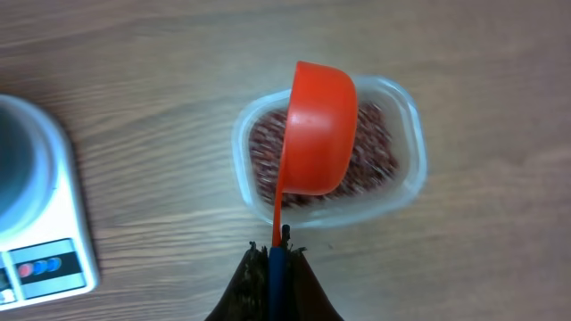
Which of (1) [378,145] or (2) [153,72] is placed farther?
(2) [153,72]

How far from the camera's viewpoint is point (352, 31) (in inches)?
12.44

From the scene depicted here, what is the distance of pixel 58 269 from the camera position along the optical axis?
0.970 feet

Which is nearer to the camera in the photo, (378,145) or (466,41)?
(378,145)

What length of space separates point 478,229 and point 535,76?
0.181m

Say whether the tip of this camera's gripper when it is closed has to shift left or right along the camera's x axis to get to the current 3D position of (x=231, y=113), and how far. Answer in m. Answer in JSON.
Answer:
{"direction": "left", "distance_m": 0.056}

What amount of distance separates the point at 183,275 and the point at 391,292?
0.229 m

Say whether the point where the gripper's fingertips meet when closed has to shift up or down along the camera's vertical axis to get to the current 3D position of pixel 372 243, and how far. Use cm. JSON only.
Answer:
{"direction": "down", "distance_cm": 5.8}

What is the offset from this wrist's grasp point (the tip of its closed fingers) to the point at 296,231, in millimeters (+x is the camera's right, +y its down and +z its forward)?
(15, 44, 221)

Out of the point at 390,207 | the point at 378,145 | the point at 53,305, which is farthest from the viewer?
the point at 53,305

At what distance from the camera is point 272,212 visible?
0.250m

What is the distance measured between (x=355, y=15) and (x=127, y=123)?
0.908ft

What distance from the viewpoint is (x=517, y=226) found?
31.7 cm

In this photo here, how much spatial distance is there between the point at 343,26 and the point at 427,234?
0.246m

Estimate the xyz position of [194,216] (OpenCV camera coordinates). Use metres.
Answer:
(-0.096, 0.062, 0.315)

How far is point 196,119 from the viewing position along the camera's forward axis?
0.315 m

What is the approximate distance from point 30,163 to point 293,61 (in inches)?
10.86

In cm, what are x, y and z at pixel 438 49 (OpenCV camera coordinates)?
(17.2, -12.1, 31.7)

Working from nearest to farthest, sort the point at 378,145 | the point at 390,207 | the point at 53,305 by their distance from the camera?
the point at 390,207, the point at 378,145, the point at 53,305

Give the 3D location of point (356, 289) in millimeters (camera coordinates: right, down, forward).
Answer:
(80, 143, 316)

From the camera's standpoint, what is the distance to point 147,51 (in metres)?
0.315

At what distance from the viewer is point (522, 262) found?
0.317m

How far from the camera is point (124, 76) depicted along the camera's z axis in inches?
12.39

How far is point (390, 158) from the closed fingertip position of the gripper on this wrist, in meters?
0.218

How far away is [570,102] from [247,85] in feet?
1.169

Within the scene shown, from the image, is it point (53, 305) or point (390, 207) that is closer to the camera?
point (390, 207)

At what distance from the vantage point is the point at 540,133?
31.7 centimetres
